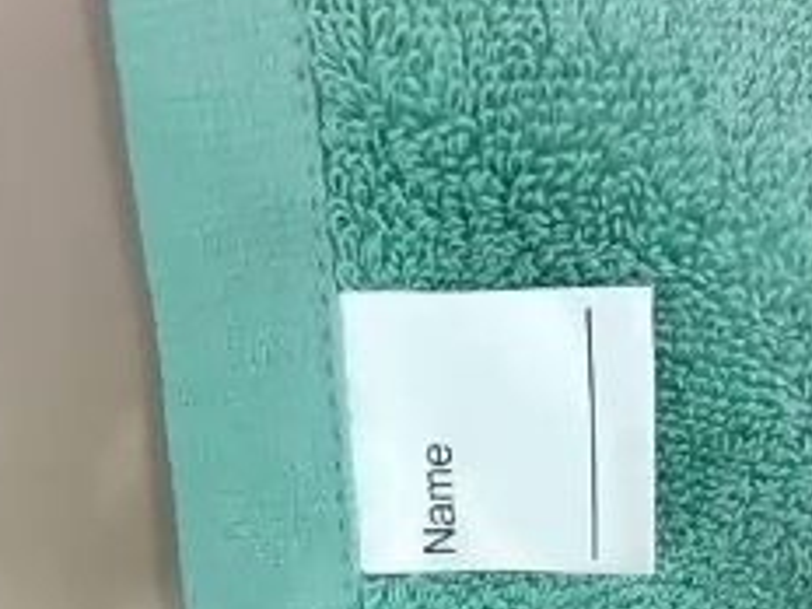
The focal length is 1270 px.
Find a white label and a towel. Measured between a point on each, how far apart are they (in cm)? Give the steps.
White label: at (502, 428), depth ≈ 13.0 cm
Towel: at (810, 148), depth ≈ 11.7 cm
Gap in the image plane ≈ 4.1 cm
Depth gap = 13.0 - 11.7 = 1.3 cm
Distance = √(gap in the image plane² + depth gap²) = √(4.1² + 1.3²) = 4.3 cm
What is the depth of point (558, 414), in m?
0.129
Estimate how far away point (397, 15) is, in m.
0.113
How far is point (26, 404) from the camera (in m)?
0.130
